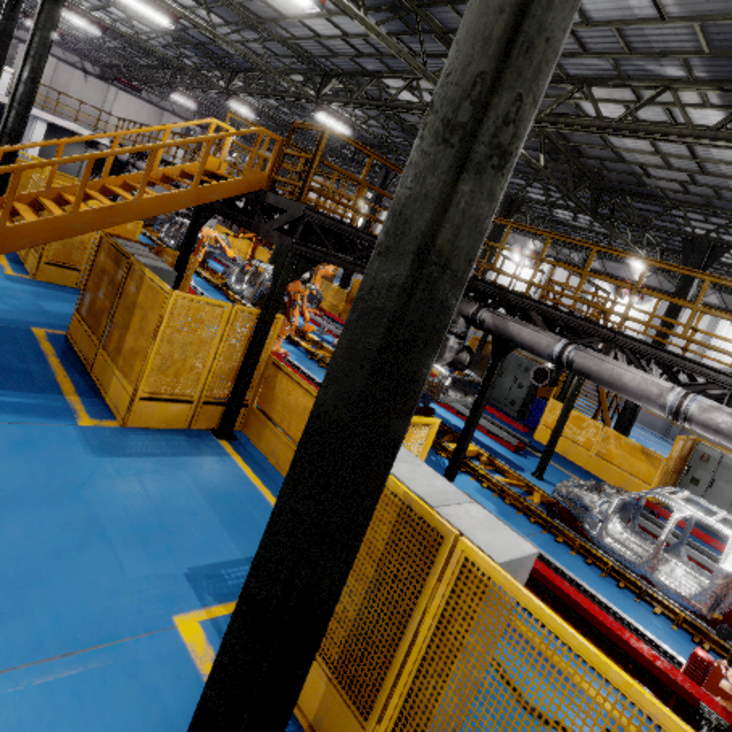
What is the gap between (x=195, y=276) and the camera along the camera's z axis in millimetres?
22964

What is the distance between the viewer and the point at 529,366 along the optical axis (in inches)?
752

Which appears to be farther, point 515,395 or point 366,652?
point 515,395

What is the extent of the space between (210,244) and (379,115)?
812 inches

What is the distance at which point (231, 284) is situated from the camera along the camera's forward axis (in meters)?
20.5

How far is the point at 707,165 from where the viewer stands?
12045mm

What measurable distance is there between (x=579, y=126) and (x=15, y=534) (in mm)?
11499

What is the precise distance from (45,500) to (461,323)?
23.2 feet

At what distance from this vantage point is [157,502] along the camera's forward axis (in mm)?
7002

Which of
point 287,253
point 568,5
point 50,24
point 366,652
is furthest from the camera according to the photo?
point 50,24

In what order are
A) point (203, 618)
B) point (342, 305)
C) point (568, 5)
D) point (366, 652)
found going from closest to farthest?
point (568, 5)
point (366, 652)
point (203, 618)
point (342, 305)

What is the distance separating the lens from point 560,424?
1292cm

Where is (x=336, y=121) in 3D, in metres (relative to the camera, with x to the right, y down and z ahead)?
(-1.01, -8.98, 18.37)

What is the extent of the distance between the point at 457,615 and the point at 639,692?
1.26 m

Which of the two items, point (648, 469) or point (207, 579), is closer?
point (207, 579)

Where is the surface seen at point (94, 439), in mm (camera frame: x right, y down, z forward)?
(-3742, 975, 7898)

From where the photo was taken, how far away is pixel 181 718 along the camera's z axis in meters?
4.49

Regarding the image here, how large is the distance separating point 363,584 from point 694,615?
7203 mm

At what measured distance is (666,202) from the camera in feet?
51.5

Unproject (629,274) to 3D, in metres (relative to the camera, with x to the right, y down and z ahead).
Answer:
(17.00, -5.88, 30.91)

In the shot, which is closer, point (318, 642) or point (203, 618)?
point (318, 642)

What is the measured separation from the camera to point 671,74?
884cm

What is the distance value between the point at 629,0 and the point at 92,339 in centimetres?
1098
